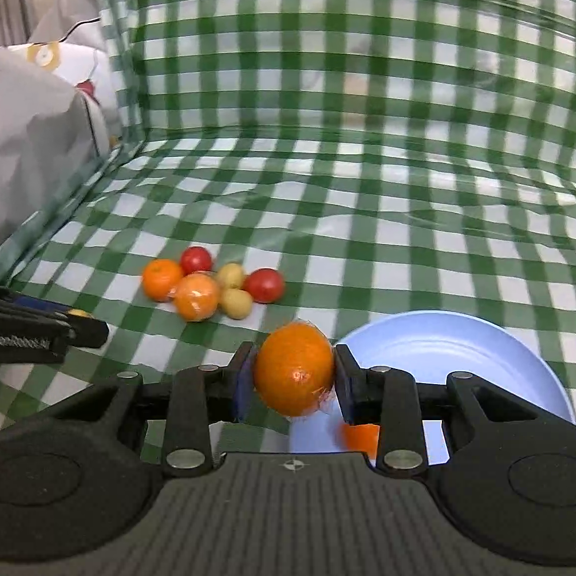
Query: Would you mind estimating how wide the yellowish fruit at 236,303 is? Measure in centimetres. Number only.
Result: 2.6
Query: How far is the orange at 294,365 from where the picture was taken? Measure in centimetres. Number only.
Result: 12.4
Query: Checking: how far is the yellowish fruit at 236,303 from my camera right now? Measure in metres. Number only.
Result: 0.300
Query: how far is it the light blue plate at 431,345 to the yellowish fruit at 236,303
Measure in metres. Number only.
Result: 0.159
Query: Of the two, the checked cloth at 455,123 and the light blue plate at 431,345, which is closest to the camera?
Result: light blue plate
